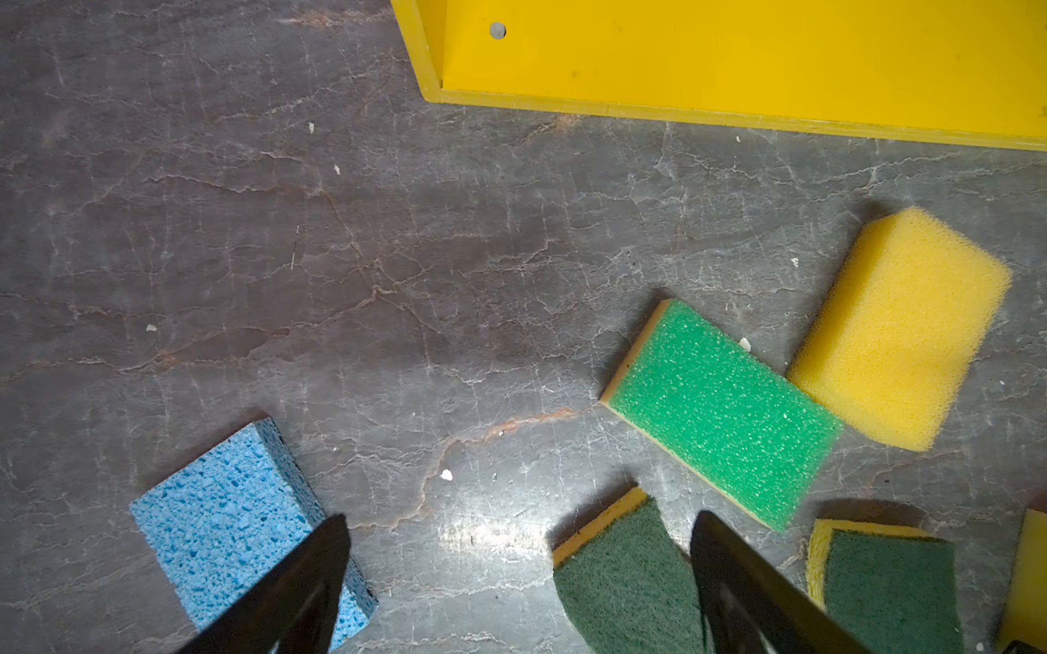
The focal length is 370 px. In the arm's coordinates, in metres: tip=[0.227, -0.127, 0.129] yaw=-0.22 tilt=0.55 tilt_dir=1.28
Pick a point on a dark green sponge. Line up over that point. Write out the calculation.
Dark green sponge: pixel (889, 575)
Going straight down, the gripper lands at: (511, 434)
Gap right in the image ≈ 0.200 m
Gap up in the image ≈ -0.066 m
Image right, in the arm's axes = (cos(yaw), sin(yaw)) = (cos(-0.22), sin(-0.22)) = (0.976, -0.218)
Image up, in the arm's axes = (-sin(yaw), cos(yaw)) = (0.218, 0.976)
Move = gap right × image right + gap up × image up = 0.200 × (0.976, -0.218) + (-0.066) × (0.218, 0.976) = (0.181, -0.108) m
Goal = tip + move = (0.227, -0.127) + (0.181, -0.108) = (0.408, -0.235) m
Length of the move = √(0.181² + (-0.108)²) = 0.211 m
Lined up to begin with (within 0.02 m)? 0.211 ≥ 0.02, so no
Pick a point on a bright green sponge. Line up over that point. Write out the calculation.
Bright green sponge: pixel (692, 389)
Going straight down, the gripper lands at: (511, 434)
Gap right in the image ≈ 0.099 m
Gap up in the image ≈ 0.026 m
Image right, in the arm's axes = (cos(yaw), sin(yaw)) = (cos(-0.22), sin(-0.22)) = (0.976, -0.218)
Image up, in the arm's axes = (-sin(yaw), cos(yaw)) = (0.218, 0.976)
Move = gap right × image right + gap up × image up = 0.099 × (0.976, -0.218) + 0.026 × (0.218, 0.976) = (0.102, 0.004) m
Goal = tip + move = (0.227, -0.127) + (0.102, 0.004) = (0.329, -0.123) m
Length of the move = √(0.102² + 0.004²) = 0.102 m
Lined up to begin with (within 0.02 m)? 0.102 ≥ 0.02, so no
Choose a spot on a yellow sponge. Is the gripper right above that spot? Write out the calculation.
Yellow sponge: pixel (914, 301)
Going straight down, the gripper lands at: (511, 434)
Gap right in the image ≈ 0.221 m
Gap up in the image ≈ 0.071 m
Image right, in the arm's axes = (cos(yaw), sin(yaw)) = (cos(-0.22), sin(-0.22)) = (0.976, -0.218)
Image up, in the arm's axes = (-sin(yaw), cos(yaw)) = (0.218, 0.976)
Move = gap right × image right + gap up × image up = 0.221 × (0.976, -0.218) + 0.071 × (0.218, 0.976) = (0.231, 0.021) m
Goal = tip + move = (0.227, -0.127) + (0.231, 0.021) = (0.458, -0.106) m
Length of the move = √(0.231² + 0.021²) = 0.232 m
Lined up (within 0.02 m)? 0.232 ≥ 0.02, so no
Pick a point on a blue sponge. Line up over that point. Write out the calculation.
Blue sponge: pixel (223, 519)
Going straight down, the gripper lands at: (511, 434)
Gap right in the image ≈ -0.152 m
Gap up in the image ≈ -0.037 m
Image right, in the arm's axes = (cos(yaw), sin(yaw)) = (cos(-0.22), sin(-0.22)) = (0.976, -0.218)
Image up, in the arm's axes = (-sin(yaw), cos(yaw)) = (0.218, 0.976)
Move = gap right × image right + gap up × image up = -0.152 × (0.976, -0.218) + (-0.037) × (0.218, 0.976) = (-0.156, -0.003) m
Goal = tip + move = (0.227, -0.127) + (-0.156, -0.003) = (0.071, -0.130) m
Length of the move = √((-0.156)² + (-0.003)²) = 0.156 m
Lined up to begin with (within 0.02 m)? 0.156 ≥ 0.02, so no
